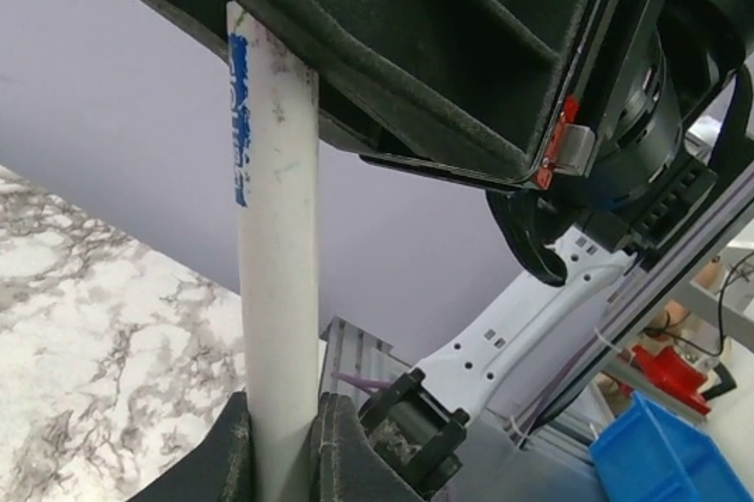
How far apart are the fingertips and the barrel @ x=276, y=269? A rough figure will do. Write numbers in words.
five centimetres
